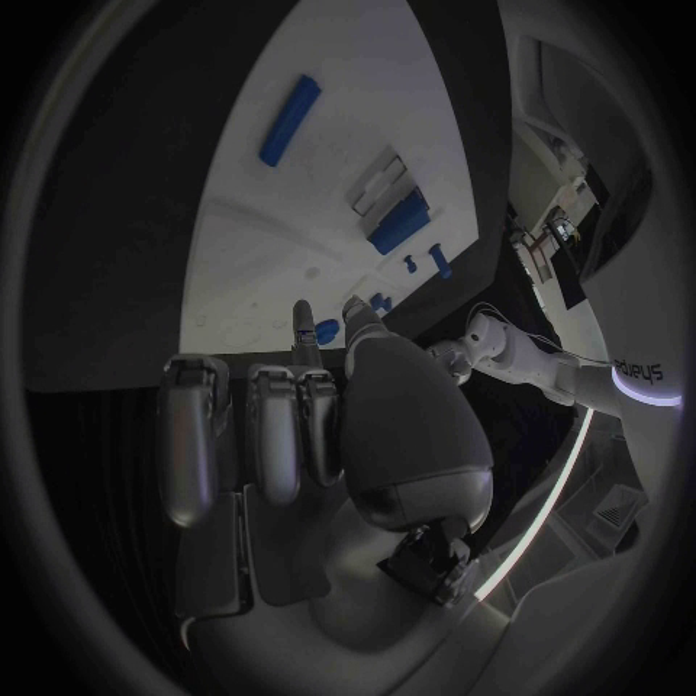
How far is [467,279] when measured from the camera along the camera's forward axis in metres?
0.457

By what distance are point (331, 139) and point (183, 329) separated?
24.3 centimetres

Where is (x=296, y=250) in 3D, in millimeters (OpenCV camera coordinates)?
(-45, -75, 176)

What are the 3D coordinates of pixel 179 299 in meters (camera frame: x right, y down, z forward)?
(-0.182, -0.042, 0.167)

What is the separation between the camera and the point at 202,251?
12.8 centimetres

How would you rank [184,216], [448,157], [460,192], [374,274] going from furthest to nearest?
1. [374,274]
2. [460,192]
3. [448,157]
4. [184,216]

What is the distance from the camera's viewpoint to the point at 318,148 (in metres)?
0.116

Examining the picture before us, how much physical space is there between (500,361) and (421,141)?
449mm

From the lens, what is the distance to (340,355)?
1.865 ft

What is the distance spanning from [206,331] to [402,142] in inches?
11.27

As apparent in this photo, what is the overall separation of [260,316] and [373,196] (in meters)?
0.177

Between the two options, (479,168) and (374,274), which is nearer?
(479,168)

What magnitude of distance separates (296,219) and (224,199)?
67 millimetres

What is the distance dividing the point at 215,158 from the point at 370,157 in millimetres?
121

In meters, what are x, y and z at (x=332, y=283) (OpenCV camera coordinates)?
(-0.015, -0.071, 0.267)

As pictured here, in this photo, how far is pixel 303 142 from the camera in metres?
0.108

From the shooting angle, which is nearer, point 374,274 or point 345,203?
point 345,203

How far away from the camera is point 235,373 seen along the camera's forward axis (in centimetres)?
37.1

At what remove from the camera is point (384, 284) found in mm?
316

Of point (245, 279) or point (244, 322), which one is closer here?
point (245, 279)

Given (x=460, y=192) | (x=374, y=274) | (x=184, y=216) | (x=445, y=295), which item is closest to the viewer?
(x=184, y=216)

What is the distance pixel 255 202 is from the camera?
13.1cm

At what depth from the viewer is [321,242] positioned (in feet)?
0.646
